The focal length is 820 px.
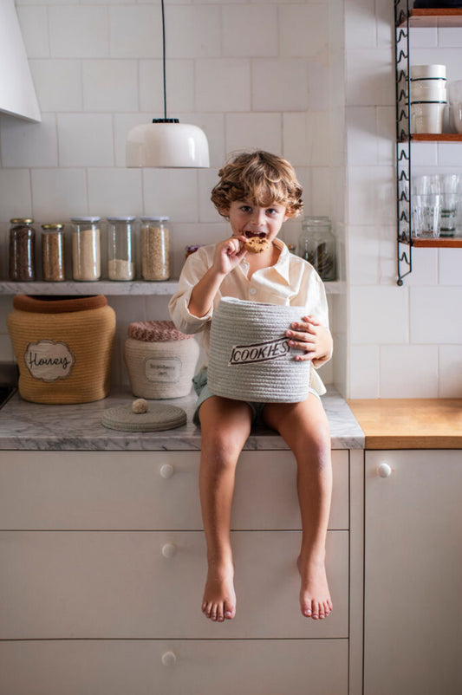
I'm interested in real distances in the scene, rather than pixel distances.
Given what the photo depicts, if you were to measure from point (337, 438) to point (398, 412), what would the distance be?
29 centimetres

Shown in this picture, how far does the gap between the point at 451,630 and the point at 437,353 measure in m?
0.75

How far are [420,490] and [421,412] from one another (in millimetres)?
259

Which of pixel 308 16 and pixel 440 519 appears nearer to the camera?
pixel 440 519

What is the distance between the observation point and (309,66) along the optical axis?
8.02 feet

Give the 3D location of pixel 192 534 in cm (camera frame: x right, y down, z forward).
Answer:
(-10, 47, 205)

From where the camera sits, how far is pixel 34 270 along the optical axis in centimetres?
248

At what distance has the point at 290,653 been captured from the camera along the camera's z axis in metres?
2.09

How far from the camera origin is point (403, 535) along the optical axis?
2.05 metres

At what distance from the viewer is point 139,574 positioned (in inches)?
81.5

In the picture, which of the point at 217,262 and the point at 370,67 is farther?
the point at 370,67

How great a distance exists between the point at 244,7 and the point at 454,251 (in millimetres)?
943

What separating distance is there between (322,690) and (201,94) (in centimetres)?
170

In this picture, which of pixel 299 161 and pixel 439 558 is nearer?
pixel 439 558

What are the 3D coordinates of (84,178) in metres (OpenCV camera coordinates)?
(-0.44, -0.51, 2.50)

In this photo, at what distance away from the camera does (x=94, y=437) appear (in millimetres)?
2027

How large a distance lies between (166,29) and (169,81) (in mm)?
147

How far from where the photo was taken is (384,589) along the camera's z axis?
2074 millimetres

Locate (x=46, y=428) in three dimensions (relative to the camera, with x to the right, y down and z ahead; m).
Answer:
(-0.47, 0.21, 2.12)

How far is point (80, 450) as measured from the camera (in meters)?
2.03

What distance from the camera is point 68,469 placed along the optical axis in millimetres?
2041
